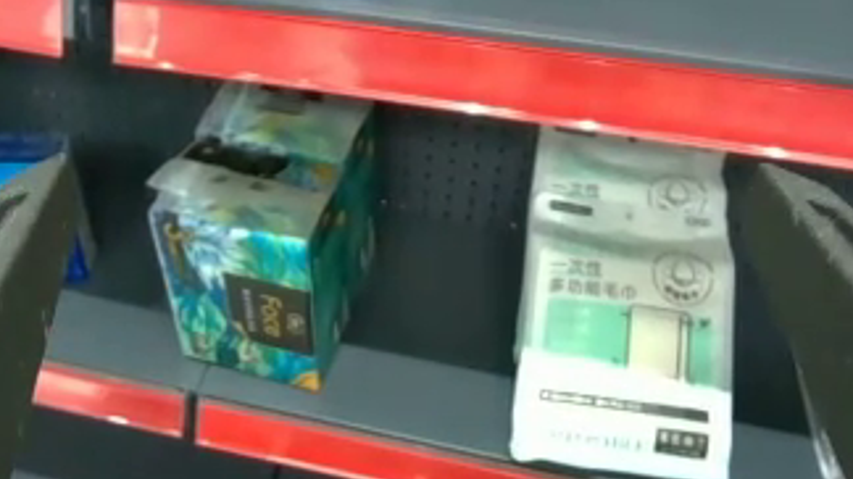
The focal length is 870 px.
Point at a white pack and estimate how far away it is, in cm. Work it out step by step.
Pixel: (625, 330)
Edges: (521, 298), (733, 318)
Size in pixels = √((733 − 521)² + (318 − 298)²) = 213 px
Physical size ≈ 17.6 cm
Distance = focal length × physical size / size in pixels = 870 × 17.6 / 213 = 71.9 cm
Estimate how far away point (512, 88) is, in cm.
46.0
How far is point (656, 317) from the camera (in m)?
0.717
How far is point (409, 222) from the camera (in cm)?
88.5
